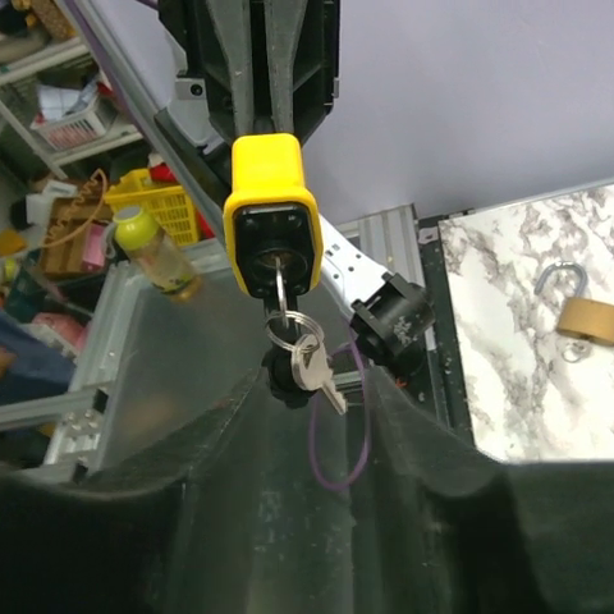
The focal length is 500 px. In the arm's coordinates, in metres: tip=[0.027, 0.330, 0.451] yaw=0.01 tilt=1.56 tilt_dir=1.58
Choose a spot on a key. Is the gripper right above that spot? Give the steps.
Key: at (312, 374)
Going straight down, the gripper lands at: (464, 608)
Error right in the image ≈ -0.009 m
Error up in the image ≈ 0.015 m
Image right, in the arm's axes = (cos(yaw), sin(yaw)) = (cos(0.01), sin(0.01)) = (1.000, 0.010)
Image up, in the arm's axes = (-sin(yaw), cos(yaw)) = (-0.010, 1.000)
Move = error right × image right + error up × image up = -0.009 × (1.000, 0.010) + 0.015 × (-0.010, 1.000) = (-0.009, 0.015) m
Goal = tip + move = (0.027, 0.330) + (-0.009, 0.015) = (0.018, 0.345) m
Distance to move = √((-0.009)² + 0.015²) = 0.017 m
Lined up (within 0.02 m)? 0.017 < 0.02, so yes
